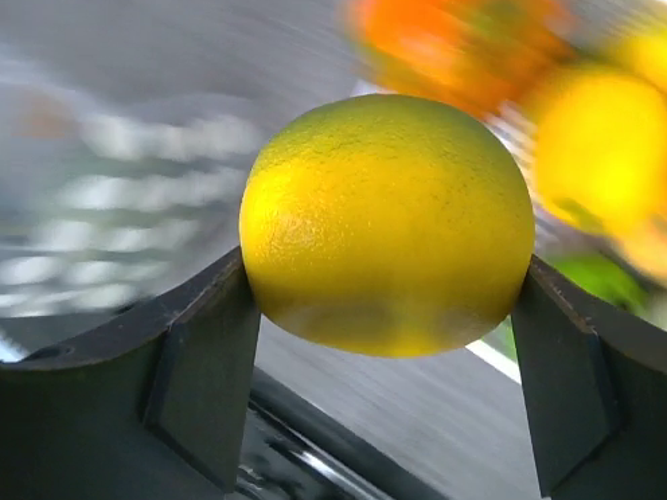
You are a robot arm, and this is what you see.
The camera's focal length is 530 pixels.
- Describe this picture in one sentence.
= A dark gripper holds a round yellow fruit with a greenish tint close to the camera, above a blurry grey surface with more colourful items on it.
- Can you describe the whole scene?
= Two dark gripper fingers hold a yellow fruit with a greenish top in the middle of the view. Behind it, blurry orange, yellow and green items sit at the right, while a pale object with rows of whitish spots is at the left. The surface beneath is grey, and something black and shiny runs along the bottom.
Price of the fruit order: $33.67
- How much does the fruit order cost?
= The fruit order costs $33.67.
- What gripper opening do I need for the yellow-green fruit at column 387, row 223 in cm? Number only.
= 6.6
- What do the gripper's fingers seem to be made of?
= They look like they are made of dark plastic or rubber.
